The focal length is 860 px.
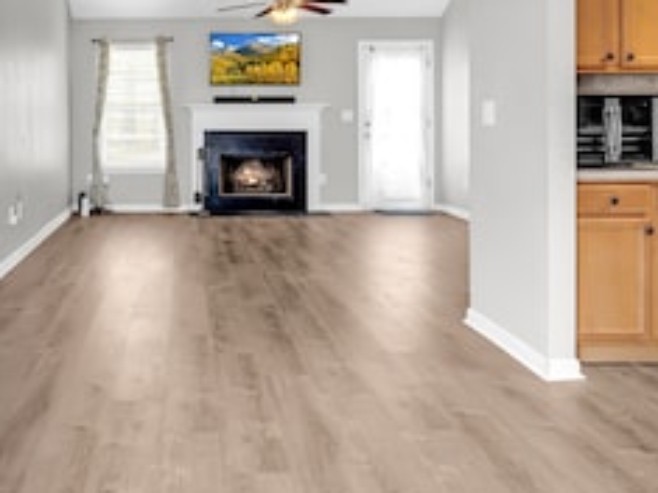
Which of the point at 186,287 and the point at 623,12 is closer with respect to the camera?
the point at 623,12

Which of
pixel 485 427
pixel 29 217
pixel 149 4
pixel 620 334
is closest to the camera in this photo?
pixel 485 427

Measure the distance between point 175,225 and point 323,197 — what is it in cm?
203

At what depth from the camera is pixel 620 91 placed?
4.89 metres

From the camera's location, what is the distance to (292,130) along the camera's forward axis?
9852 millimetres

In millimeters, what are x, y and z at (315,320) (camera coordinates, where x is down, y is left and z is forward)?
(392, 109, 4941)

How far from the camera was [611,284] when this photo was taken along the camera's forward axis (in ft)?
14.0

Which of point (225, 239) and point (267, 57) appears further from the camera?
point (267, 57)

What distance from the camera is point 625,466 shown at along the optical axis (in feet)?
10.4

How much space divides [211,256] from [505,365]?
3.35m

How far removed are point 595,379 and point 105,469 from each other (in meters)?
2.26

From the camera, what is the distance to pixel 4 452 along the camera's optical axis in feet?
9.42

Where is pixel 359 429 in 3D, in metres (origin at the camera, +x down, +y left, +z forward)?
(0.64, -0.08, 3.30)

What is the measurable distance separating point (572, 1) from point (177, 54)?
6.49 meters

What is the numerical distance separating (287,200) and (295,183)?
219 millimetres

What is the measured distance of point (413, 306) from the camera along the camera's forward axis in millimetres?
5358

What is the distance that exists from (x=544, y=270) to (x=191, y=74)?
6.52m

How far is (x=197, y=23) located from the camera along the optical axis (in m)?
9.58

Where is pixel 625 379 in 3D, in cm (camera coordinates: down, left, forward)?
(54, -123, 414)

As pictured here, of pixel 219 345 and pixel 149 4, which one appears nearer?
pixel 219 345

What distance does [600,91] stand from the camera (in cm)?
488

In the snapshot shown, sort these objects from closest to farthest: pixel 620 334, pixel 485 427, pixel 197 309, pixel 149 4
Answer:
pixel 485 427, pixel 620 334, pixel 197 309, pixel 149 4

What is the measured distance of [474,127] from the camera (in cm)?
479
